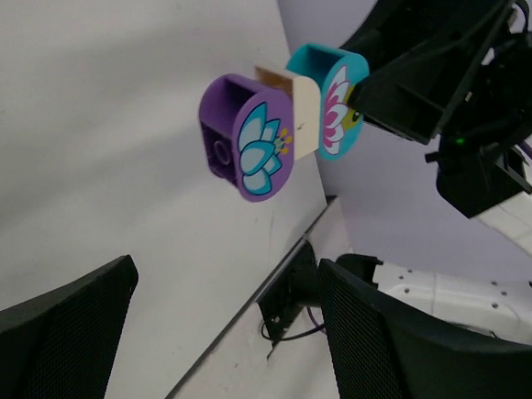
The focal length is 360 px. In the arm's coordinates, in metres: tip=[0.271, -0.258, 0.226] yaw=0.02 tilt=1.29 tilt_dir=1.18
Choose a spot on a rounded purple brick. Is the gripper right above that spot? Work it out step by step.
Rounded purple brick: pixel (249, 137)
Where the gripper would land: (8, 273)
Error right in the picture ~ 0.011 m
Error up in the picture ~ 0.059 m
Picture right, in the arm's axes = (cos(yaw), sin(yaw)) = (cos(0.02), sin(0.02)) = (1.000, 0.020)
Picture up, in the arm's axes = (-sin(yaw), cos(yaw)) = (-0.020, 1.000)
Move = error right * picture right + error up * picture up = 0.011 * (1.000, 0.020) + 0.059 * (-0.020, 1.000) = (0.010, 0.059) m
Goal = tip + move = (0.271, -0.258) + (0.010, 0.059) = (0.281, -0.199) m
Length of the move = sqrt(0.010**2 + 0.059**2) = 0.060 m
Lined up (within 0.02 m)? 0.060 >= 0.02, so no
